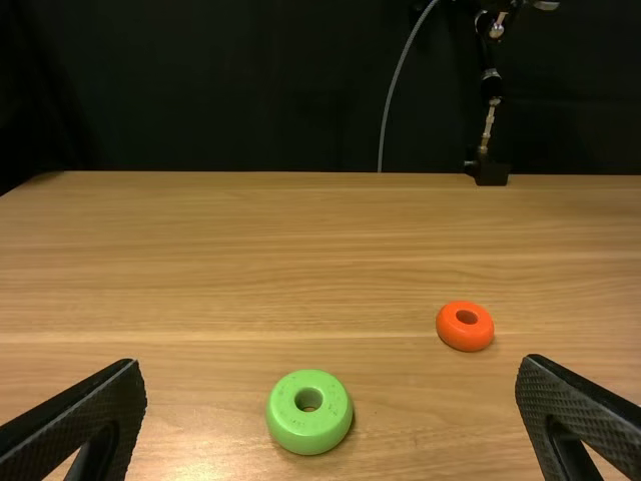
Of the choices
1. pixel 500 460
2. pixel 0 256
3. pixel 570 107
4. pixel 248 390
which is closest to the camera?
pixel 500 460

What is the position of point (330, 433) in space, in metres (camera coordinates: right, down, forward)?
(0.003, 0.110, 0.219)

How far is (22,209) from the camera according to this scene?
1.581 ft

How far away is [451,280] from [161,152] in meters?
0.543

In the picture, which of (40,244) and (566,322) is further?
(40,244)

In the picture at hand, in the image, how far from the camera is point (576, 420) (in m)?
0.063

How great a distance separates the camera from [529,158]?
28.46 inches

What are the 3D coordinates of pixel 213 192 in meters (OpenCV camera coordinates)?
(-0.151, -0.063, 0.538)

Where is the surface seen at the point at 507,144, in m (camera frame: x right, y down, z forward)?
(0.334, -0.171, 0.709)

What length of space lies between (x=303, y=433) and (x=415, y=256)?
0.791 feet

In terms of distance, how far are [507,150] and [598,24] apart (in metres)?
0.227

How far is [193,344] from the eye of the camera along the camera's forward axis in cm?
29.9

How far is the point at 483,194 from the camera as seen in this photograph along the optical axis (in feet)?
1.810

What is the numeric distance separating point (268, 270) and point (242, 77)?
1.264 ft

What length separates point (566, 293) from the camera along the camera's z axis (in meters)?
0.362

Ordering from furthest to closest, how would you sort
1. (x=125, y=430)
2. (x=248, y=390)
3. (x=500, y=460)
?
(x=248, y=390) > (x=500, y=460) > (x=125, y=430)

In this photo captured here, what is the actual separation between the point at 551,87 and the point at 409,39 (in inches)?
10.86

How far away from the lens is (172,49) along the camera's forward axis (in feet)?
1.972

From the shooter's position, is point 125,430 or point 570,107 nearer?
point 125,430

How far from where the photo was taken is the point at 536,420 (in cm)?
7.4

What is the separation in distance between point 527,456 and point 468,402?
1.71 inches

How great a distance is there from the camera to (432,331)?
12.45 inches

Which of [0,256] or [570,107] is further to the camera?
[570,107]
